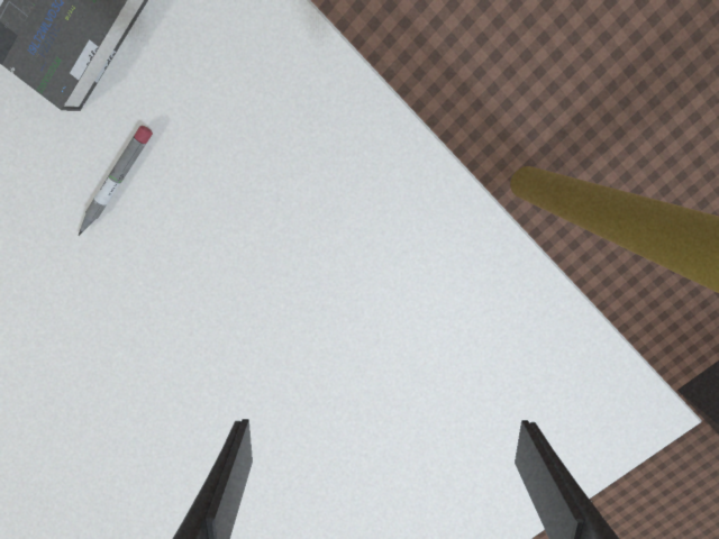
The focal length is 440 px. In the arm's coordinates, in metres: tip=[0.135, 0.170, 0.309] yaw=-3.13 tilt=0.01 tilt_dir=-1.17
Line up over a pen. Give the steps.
Pen: at (116, 175)
Spot straight below the gripper: (367, 241)
Offset right in the picture: about -0.187 m
Offset up in the picture: about 0.050 m
Picture right, in the arm's axes = (cos(yaw), sin(yaw)) = (cos(-3.13), sin(-3.13)) = (-1.000, -0.012)
Picture up, in the arm's axes = (-sin(yaw), cos(yaw)) = (0.012, -1.000)
Move = offset right * picture right + offset up * picture up = -0.187 * (-1.000, -0.012) + 0.050 * (0.012, -1.000) = (0.188, -0.048) m
New position = tip + move = (0.135, 0.170) + (0.188, -0.048) = (0.323, 0.122) m
Distance to move = sqrt(0.188^2 + (-0.048)^2) = 0.194 m
Lined up to begin with (within 0.02 m)? 0.194 >= 0.02, so no
